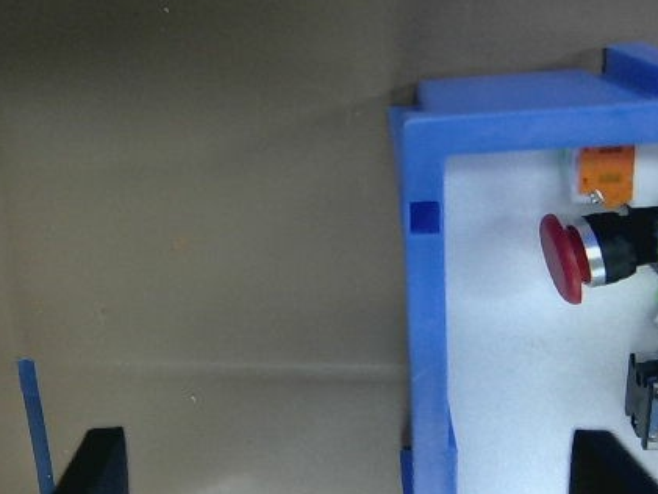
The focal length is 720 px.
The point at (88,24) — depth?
327 mm
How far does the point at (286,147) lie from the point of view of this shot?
344 mm
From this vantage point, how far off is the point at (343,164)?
345 mm
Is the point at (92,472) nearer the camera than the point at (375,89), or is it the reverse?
the point at (92,472)
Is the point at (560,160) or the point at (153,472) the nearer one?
the point at (560,160)
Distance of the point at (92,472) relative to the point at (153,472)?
309 mm
